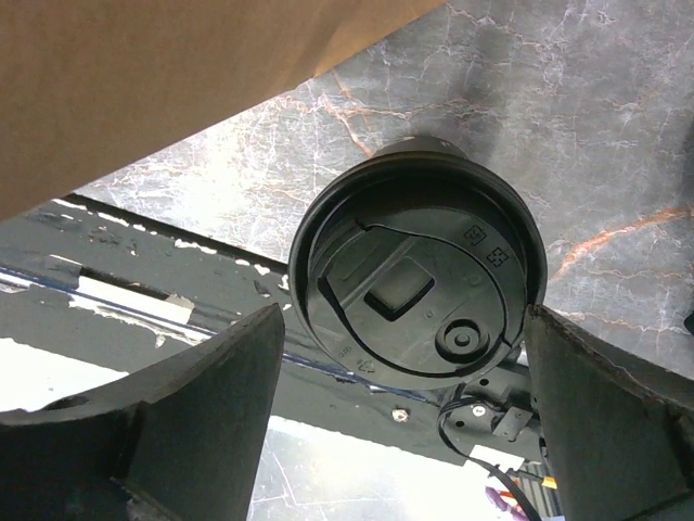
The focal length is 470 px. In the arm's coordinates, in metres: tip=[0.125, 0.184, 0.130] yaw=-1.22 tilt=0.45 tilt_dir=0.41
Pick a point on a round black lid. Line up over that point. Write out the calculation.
Round black lid: pixel (418, 265)
Going straight down, the gripper lands at: (403, 308)
Offset right in the picture ≈ 0.005 m
Offset up in the picture ≈ 0.016 m
Picture right, in the arm's axes = (cos(yaw), sin(yaw)) = (cos(-1.22), sin(-1.22)) = (0.344, -0.939)
Picture up, in the arm's axes = (-sin(yaw), cos(yaw)) = (0.939, 0.344)
Move = offset right × picture right + offset up × picture up = 0.005 × (0.344, -0.939) + 0.016 × (0.939, 0.344) = (0.017, 0.001) m
New position = tip + move = (0.125, 0.184) + (0.017, 0.001) = (0.142, 0.185) m
Length of the move = √(0.017² + 0.001²) = 0.017 m
Lined up already (within 0.02 m)? 0.017 < 0.02, so yes
